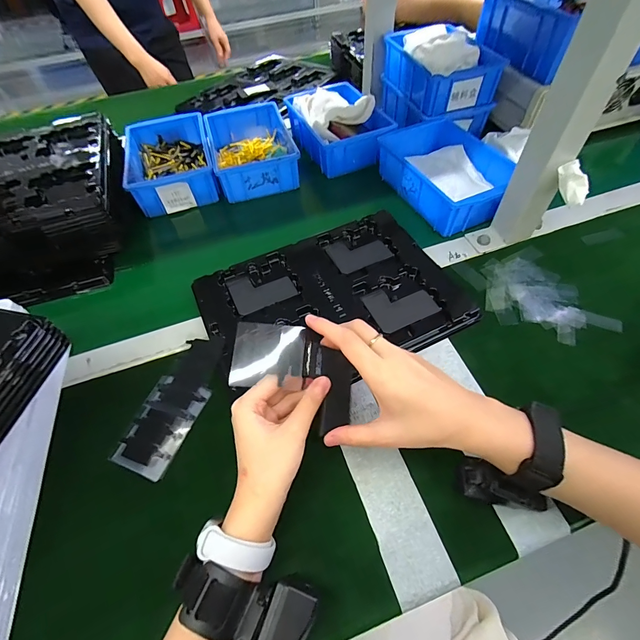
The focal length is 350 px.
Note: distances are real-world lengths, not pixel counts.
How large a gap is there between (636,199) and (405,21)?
2.422ft

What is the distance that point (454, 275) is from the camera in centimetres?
45.7

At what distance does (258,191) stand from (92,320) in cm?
35.2

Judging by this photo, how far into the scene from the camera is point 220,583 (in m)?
0.240

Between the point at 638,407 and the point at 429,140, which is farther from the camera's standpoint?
the point at 429,140

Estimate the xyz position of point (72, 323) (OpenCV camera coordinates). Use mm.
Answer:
(-397, 6, 561)

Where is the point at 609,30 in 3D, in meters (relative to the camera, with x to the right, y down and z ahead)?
(0.242, -0.242, 0.292)

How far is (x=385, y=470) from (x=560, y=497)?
139 millimetres

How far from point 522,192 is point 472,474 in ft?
1.126

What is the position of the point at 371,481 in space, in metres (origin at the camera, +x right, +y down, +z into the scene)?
(0.048, 0.151, 0.326)

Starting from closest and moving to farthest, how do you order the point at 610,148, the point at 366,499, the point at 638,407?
the point at 366,499 → the point at 638,407 → the point at 610,148

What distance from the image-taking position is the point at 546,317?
1.387ft

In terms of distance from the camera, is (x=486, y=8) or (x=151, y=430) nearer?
(x=151, y=430)

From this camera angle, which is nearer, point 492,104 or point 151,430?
point 151,430

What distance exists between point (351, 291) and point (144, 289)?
402 mm

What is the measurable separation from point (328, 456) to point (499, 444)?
6.13 inches

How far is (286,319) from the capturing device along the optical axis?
41.4 centimetres

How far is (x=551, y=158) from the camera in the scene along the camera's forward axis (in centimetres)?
38.7

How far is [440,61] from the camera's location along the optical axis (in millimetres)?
609

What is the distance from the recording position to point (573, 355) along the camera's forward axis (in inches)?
15.52

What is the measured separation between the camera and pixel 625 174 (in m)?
0.780

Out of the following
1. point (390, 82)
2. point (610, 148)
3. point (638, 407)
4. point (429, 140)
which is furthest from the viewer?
point (610, 148)

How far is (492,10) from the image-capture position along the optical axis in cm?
59.9
